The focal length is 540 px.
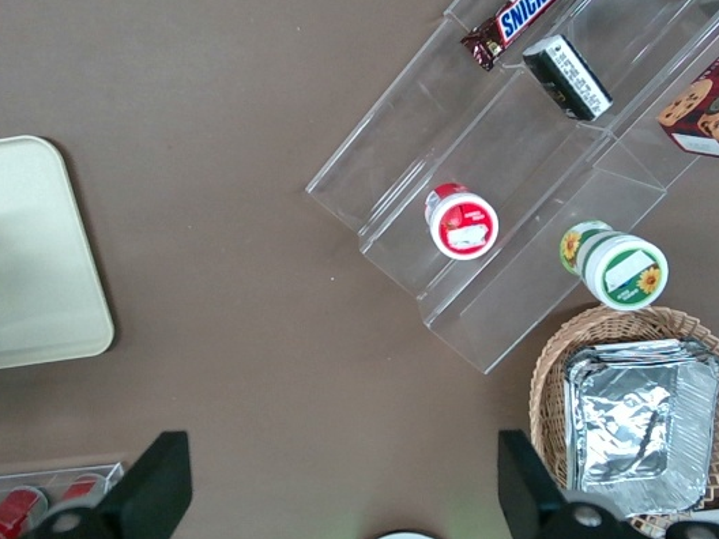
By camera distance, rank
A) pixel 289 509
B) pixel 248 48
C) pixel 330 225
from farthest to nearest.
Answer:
pixel 289 509 > pixel 330 225 > pixel 248 48

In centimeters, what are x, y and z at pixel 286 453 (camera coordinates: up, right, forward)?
(-23.1, -9.1, 69.2)

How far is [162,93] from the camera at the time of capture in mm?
555

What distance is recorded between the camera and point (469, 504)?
0.720 meters

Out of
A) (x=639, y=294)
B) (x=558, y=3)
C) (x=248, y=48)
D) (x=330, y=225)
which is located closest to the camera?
(x=639, y=294)

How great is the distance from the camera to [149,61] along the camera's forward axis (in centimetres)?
54.5

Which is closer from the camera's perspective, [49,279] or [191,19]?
[191,19]

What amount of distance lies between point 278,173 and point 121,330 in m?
0.260

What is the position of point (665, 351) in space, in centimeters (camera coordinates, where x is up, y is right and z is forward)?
(-8.9, 32.9, 57.5)

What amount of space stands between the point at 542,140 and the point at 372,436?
0.407m

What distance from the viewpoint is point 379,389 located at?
66.2 centimetres

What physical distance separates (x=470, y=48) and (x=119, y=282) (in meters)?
0.450

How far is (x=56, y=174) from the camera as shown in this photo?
0.578 m

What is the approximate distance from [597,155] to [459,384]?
0.309 meters

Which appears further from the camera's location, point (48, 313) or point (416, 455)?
point (416, 455)

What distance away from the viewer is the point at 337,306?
0.628 meters

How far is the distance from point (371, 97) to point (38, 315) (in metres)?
0.444

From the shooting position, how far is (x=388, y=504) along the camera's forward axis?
71.7 centimetres

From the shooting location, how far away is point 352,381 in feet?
2.161

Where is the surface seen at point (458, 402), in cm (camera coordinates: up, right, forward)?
(-16.4, 12.2, 66.9)

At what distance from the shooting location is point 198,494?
732 millimetres

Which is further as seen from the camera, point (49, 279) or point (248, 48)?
point (49, 279)

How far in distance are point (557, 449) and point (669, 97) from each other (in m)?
0.413
